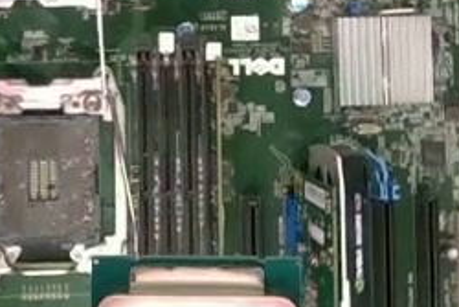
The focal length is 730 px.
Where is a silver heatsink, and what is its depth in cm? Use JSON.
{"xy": [384, 54], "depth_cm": 33.4}
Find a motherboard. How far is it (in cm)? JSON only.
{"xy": [94, 68], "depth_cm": 34.0}
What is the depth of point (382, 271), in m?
0.333
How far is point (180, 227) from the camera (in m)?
0.335
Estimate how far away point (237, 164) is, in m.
0.339
